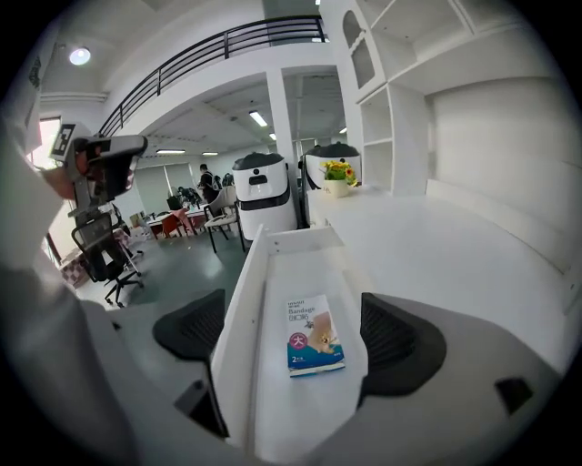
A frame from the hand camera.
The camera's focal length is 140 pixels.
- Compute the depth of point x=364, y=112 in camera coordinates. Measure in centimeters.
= 58.9
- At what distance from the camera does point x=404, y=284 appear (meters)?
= 0.160
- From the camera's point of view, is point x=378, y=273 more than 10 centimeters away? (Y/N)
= Y
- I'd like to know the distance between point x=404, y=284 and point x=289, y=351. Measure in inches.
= 8.1
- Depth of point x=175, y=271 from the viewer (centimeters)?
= 154.8
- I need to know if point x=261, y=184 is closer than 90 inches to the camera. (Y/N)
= Y
